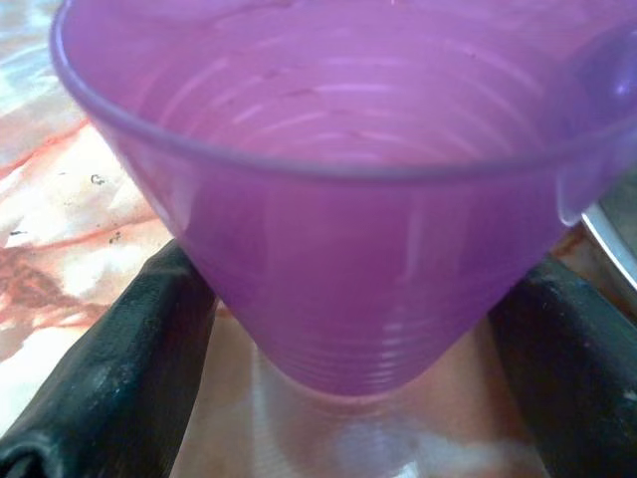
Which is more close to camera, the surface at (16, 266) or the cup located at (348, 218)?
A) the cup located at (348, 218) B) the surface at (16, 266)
A) the cup located at (348, 218)
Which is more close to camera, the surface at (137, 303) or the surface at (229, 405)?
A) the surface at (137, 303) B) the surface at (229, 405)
A) the surface at (137, 303)
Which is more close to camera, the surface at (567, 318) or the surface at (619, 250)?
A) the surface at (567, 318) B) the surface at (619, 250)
A) the surface at (567, 318)
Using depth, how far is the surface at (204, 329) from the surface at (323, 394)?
33 millimeters
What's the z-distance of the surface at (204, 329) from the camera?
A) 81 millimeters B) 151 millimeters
A) 81 millimeters
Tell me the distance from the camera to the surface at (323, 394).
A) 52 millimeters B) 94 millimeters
B) 94 millimeters
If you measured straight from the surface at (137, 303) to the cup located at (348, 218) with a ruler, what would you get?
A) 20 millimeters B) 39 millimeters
B) 39 millimeters
